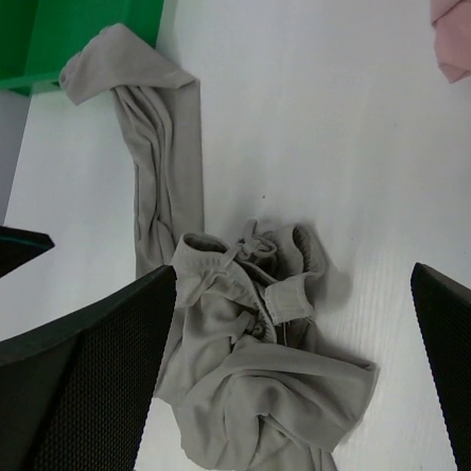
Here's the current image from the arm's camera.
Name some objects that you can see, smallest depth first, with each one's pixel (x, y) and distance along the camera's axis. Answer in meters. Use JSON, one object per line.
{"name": "gray cloth", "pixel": [244, 381], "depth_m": 0.342}
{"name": "gray cloth", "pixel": [157, 102], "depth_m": 0.522}

